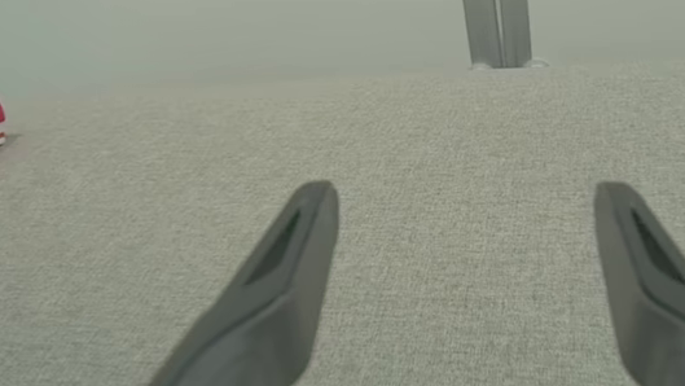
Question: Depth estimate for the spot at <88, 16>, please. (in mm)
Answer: ~898 mm.

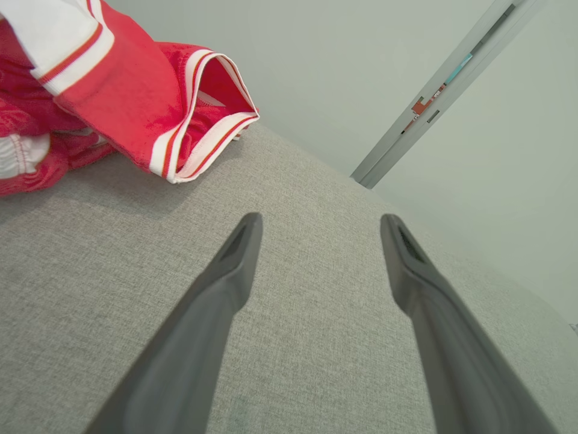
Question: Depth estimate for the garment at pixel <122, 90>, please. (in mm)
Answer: ~190 mm.

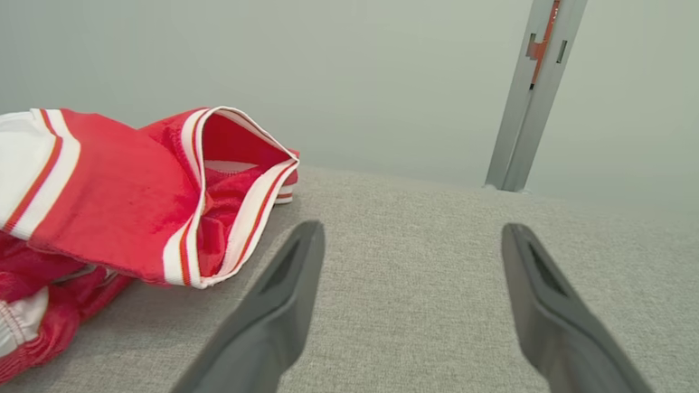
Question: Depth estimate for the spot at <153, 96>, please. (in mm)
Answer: ~766 mm.

